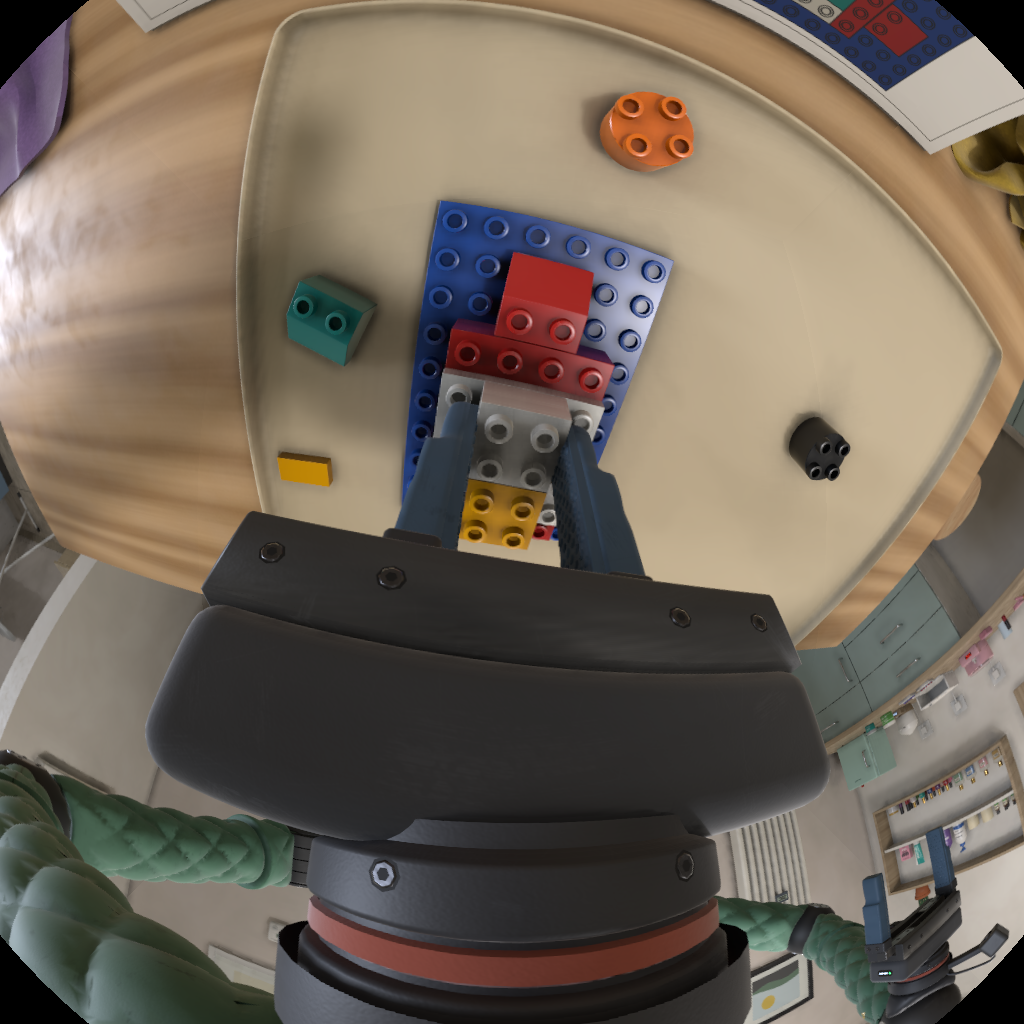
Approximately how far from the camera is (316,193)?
4.54 inches

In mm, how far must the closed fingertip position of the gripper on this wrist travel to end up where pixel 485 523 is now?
38

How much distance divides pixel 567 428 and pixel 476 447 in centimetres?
3.3

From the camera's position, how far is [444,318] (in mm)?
151

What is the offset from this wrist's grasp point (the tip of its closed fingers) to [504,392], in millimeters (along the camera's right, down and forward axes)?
(-4, -14, -12)

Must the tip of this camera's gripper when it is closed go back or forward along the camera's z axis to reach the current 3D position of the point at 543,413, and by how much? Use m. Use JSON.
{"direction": "back", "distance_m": 0.018}

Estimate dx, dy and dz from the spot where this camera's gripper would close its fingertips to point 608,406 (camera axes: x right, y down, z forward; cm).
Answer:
(4.3, -1.9, 2.6)

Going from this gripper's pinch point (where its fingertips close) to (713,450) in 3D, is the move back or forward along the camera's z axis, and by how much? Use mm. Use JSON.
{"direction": "forward", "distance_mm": 47}

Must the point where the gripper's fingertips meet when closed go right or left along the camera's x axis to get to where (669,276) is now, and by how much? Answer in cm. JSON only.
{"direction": "right", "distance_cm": 6.5}

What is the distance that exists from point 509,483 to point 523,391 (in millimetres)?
35

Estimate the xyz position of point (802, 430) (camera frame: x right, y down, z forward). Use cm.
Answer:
(16.2, -4.5, 17.9)

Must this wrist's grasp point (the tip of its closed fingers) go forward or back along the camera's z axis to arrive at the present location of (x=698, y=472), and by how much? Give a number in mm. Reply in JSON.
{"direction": "forward", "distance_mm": 56}

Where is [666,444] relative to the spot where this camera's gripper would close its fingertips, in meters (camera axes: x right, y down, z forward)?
(0.079, -0.006, 0.045)

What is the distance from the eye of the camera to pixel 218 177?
10.2 centimetres

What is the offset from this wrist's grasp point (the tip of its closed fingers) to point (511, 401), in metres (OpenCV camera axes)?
(-0.002, -0.009, -0.016)

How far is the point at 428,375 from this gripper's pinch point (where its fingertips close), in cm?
5.0

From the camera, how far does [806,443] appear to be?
0.573 ft

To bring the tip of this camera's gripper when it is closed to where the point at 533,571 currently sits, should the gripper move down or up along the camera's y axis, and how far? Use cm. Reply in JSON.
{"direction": "down", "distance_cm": 3.9}

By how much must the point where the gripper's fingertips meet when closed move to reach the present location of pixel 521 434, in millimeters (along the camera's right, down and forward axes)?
(2, 2, -14)

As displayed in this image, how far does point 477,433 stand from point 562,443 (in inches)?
1.18
